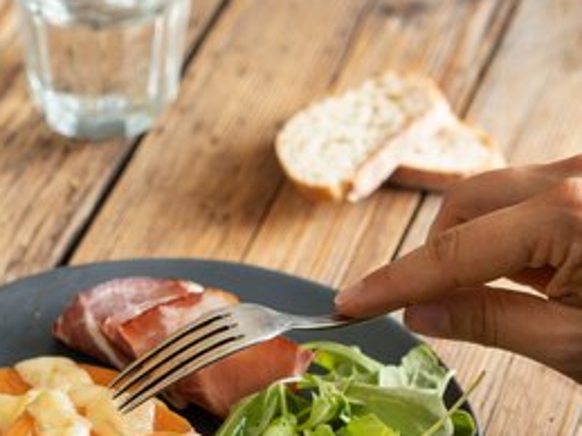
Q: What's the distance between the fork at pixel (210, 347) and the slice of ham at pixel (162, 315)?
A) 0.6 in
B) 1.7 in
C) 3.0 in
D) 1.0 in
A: B
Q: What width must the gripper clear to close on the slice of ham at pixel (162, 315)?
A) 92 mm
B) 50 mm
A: B
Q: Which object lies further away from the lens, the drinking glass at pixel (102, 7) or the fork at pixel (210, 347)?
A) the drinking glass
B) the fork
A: A
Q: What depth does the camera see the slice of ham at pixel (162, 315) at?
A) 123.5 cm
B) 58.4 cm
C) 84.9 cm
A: A
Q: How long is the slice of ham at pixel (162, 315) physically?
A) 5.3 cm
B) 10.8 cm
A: B
